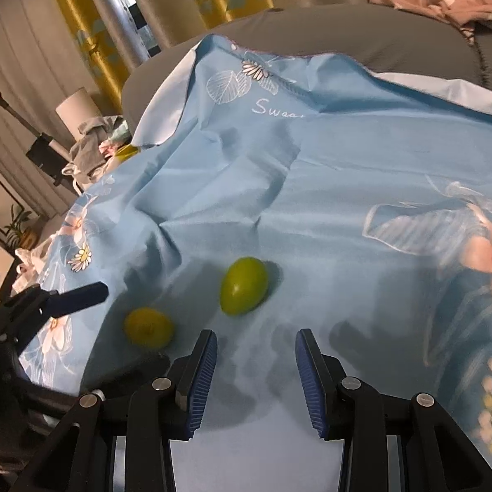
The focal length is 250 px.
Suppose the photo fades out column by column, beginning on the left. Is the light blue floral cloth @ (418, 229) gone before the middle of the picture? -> No
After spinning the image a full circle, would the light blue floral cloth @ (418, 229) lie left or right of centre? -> Right
